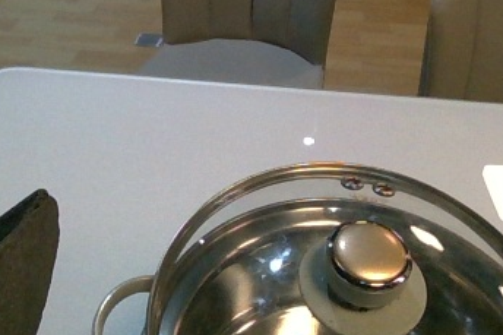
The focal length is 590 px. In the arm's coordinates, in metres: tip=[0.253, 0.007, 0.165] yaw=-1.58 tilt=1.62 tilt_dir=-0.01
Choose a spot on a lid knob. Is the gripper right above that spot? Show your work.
Lid knob: pixel (370, 262)
Going straight down, the gripper lands: below the image
Error right in the image ≈ 0.062 m
Error up in the image ≈ 0.148 m
Image right, in the arm's axes = (cos(yaw), sin(yaw)) = (cos(-1.58), sin(-1.58)) = (-0.009, -1.000)
Image up, in the arm's axes = (-sin(yaw), cos(yaw)) = (1.000, -0.009)
Move = error right * image right + error up * image up = 0.062 * (-0.009, -1.000) + 0.148 * (1.000, -0.009) = (0.147, -0.063) m
New position = tip + move = (0.253, 0.007) + (0.147, -0.063) = (0.400, -0.056) m
Distance to move = sqrt(0.147^2 + (-0.063)^2) = 0.160 m
Lined up (within 0.02 m)? 0.160 >= 0.02, so no
